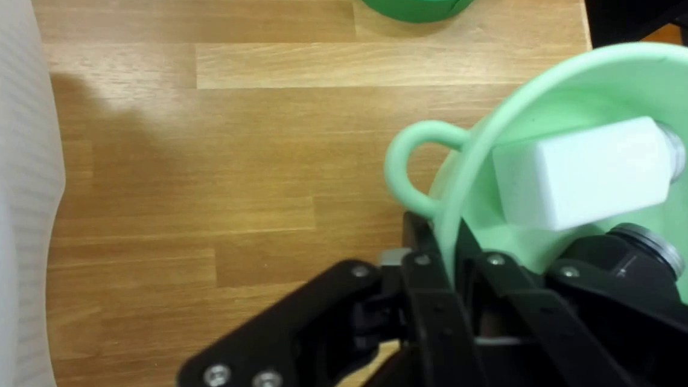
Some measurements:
Q: camera to the surface at x=302, y=144 distance pls
Tell me briefly.
A: The camera is 24.8 cm from the surface at x=302, y=144.
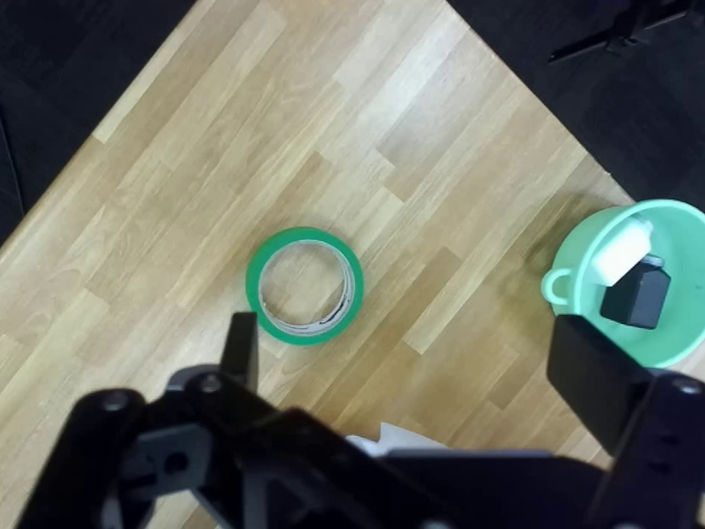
Q: camera to the surface at x=422, y=425 distance pls
Tell me briefly.
A: The camera is 52.8 cm from the surface at x=422, y=425.
